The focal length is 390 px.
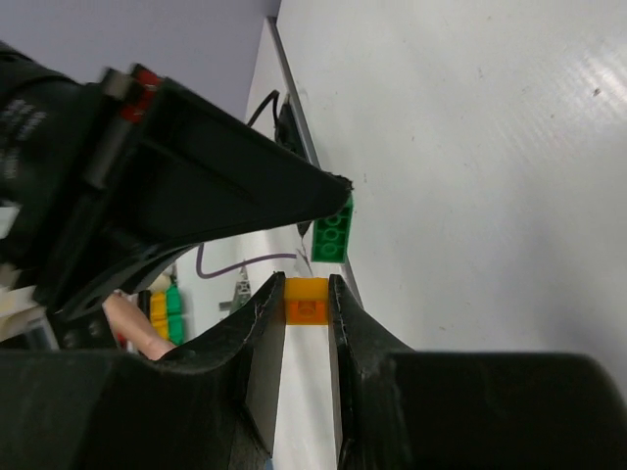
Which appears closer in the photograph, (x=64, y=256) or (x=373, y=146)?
(x=64, y=256)

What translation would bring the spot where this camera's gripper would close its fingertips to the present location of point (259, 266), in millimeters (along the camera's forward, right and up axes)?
(691, -131, -55)

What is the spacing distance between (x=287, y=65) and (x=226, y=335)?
57.3 centimetres

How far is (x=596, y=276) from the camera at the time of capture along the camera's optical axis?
0.180 m

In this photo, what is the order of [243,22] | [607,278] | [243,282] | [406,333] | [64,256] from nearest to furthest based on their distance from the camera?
[64,256]
[607,278]
[406,333]
[243,22]
[243,282]

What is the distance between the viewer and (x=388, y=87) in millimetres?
336

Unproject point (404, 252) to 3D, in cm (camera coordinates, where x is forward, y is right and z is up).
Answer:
(32.9, 7.0, -1.6)

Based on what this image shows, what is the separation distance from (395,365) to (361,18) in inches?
15.94

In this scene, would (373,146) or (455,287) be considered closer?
(455,287)

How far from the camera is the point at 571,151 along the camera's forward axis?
0.188 metres

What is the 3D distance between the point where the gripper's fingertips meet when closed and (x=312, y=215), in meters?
0.026

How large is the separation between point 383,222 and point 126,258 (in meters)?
0.249

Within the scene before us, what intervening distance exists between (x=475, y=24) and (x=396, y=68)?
0.090 meters

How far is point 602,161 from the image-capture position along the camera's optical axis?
0.174 metres

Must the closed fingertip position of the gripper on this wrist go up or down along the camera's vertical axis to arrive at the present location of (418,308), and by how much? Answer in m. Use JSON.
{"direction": "down", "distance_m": 0.043}

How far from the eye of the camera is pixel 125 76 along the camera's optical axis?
13.5cm

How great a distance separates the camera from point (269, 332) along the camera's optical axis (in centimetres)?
8.8

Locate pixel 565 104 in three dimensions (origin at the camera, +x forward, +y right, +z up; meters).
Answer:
(0.189, 0.121, 0.064)

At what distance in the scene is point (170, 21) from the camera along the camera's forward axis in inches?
24.90

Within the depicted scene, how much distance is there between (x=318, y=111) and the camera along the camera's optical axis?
19.06 inches

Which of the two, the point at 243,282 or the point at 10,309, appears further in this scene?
the point at 243,282

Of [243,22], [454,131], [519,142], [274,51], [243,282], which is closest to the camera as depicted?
[519,142]

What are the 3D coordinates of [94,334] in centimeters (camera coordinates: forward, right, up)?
(20.1, -11.9, -5.3)

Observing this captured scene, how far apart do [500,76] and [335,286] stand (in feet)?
0.586

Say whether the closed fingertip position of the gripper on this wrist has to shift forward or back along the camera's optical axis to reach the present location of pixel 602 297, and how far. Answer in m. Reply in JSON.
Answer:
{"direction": "forward", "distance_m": 0.028}

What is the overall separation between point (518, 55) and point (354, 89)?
0.204m

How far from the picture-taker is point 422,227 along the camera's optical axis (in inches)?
11.94
